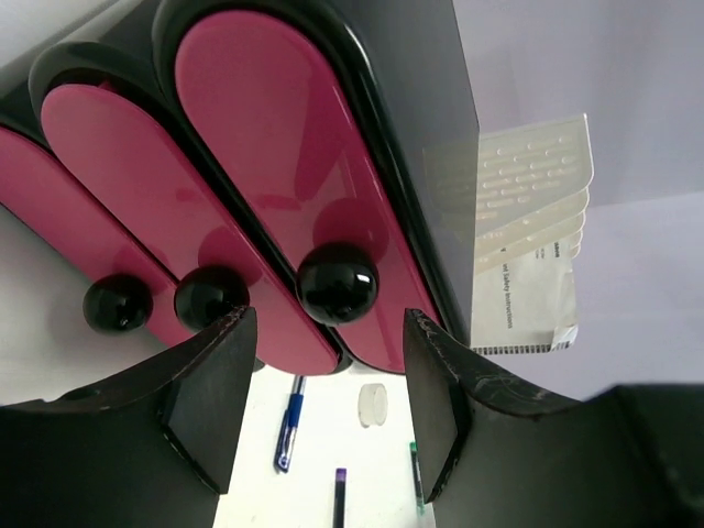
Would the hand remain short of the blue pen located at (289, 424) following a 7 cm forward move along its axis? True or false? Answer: false
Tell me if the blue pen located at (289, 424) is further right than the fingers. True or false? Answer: false
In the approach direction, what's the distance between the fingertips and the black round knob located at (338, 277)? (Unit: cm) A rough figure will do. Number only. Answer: 1
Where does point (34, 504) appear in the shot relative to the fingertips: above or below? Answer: below
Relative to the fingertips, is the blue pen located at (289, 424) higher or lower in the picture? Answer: lower
